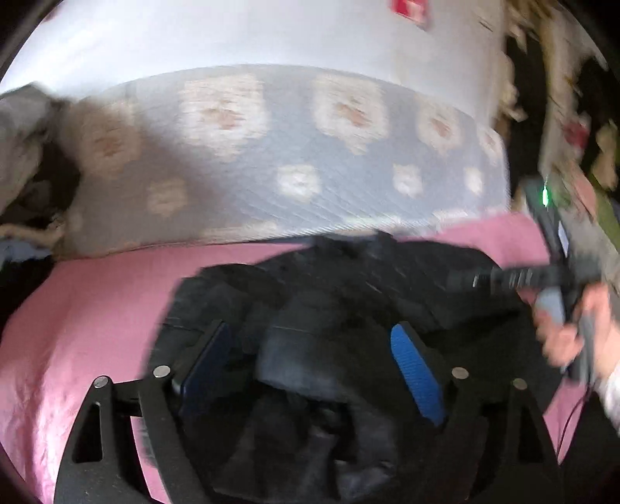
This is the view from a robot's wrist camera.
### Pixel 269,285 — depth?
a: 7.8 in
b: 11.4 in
b

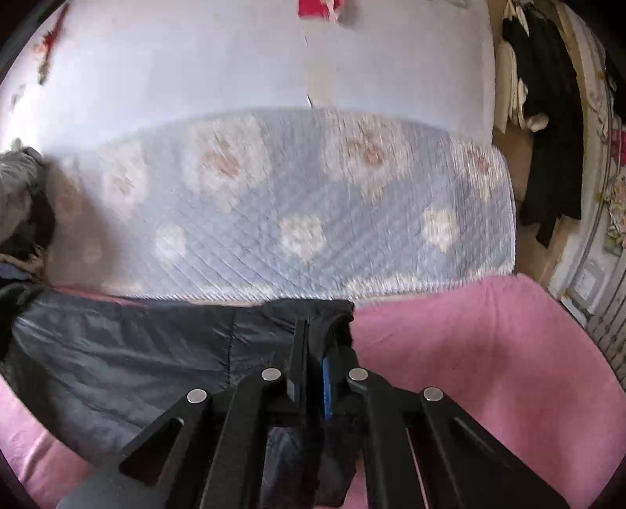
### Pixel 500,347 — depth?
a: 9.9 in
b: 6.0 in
a

